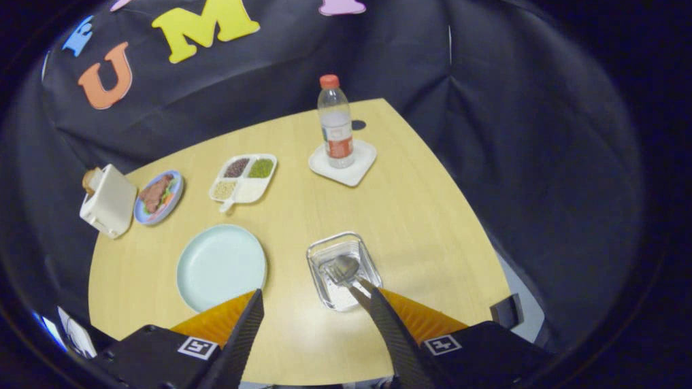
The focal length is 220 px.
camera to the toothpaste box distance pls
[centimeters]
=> no toothpaste box in this image
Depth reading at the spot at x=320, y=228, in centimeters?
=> 39.5
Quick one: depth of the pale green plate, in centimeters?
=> 34.2
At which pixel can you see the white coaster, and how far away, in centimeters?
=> x=364, y=166, 48.4 cm
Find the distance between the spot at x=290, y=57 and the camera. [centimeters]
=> 59.6
